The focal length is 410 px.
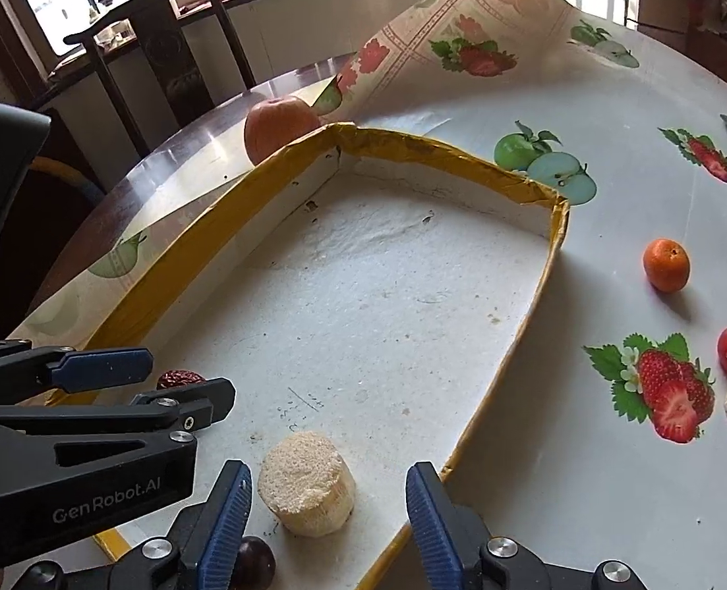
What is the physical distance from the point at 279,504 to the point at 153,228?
0.784 ft

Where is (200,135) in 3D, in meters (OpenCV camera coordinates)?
(-0.226, -0.240, 0.525)

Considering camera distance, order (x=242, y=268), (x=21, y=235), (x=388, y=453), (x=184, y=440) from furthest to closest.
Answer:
(x=21, y=235)
(x=242, y=268)
(x=388, y=453)
(x=184, y=440)

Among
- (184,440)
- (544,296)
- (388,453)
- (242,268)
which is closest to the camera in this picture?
(184,440)

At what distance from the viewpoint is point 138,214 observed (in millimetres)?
416

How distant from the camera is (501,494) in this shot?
16.0cm

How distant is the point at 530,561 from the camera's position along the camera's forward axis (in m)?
0.066

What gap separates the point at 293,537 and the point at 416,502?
0.087m

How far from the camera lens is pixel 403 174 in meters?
0.295

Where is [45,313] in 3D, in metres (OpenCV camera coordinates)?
(-0.208, 0.003, 0.208)

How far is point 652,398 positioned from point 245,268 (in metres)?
0.266

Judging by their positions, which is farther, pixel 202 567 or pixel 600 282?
pixel 600 282

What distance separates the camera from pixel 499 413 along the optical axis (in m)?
0.186

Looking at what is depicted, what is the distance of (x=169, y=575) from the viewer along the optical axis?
0.197 feet

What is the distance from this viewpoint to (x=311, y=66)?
2.154 feet

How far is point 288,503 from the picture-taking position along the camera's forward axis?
13.8cm

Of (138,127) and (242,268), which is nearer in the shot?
(242,268)

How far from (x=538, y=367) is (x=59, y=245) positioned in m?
1.332

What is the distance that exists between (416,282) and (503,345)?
2.59 inches

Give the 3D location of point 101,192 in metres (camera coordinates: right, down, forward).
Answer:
(-0.777, -0.349, 1.028)

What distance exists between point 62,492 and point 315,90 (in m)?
0.610

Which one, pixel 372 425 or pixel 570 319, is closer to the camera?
pixel 372 425

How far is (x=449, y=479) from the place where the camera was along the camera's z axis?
0.550 ft
